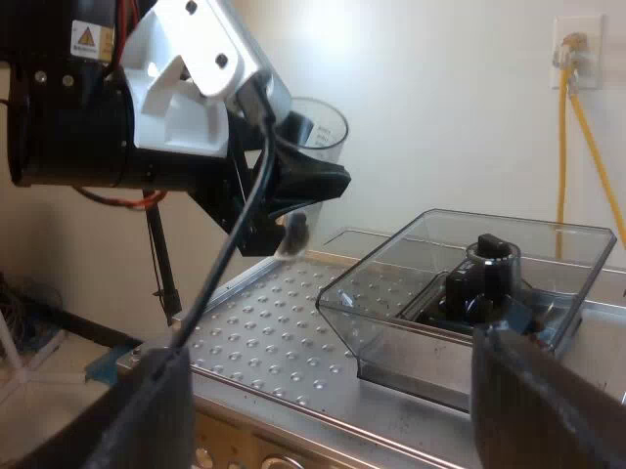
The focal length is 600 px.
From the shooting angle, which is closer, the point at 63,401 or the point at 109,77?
the point at 109,77

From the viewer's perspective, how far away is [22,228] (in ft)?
8.591

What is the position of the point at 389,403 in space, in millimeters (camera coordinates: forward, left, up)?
(360, -41, -95)

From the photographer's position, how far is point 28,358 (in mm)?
2558

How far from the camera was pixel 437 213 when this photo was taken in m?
0.466

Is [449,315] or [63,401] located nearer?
[449,315]

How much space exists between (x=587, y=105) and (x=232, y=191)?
0.882 metres

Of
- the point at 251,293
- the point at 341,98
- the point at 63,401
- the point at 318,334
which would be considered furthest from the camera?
the point at 63,401

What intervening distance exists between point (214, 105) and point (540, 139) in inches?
35.33

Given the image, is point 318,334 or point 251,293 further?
point 251,293

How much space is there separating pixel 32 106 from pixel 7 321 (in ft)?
8.964

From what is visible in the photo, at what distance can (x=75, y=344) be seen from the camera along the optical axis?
2649 mm

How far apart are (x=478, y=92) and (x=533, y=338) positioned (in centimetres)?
83.0

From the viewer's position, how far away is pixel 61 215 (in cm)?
238.8

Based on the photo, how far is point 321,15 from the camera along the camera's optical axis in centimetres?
127.3

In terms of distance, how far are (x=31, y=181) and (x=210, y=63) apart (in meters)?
0.119

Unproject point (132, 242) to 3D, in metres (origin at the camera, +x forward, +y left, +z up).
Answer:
(2.170, 0.683, 0.011)

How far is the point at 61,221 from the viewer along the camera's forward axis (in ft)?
7.895

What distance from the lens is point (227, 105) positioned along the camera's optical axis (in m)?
0.322

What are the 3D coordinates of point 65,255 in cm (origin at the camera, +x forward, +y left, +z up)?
(250.0, 106.4, -4.0)

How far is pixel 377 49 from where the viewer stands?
4.012 ft

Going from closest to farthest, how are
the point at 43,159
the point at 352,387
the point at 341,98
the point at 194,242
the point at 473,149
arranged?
the point at 43,159
the point at 352,387
the point at 473,149
the point at 341,98
the point at 194,242

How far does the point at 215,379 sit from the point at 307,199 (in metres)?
0.131
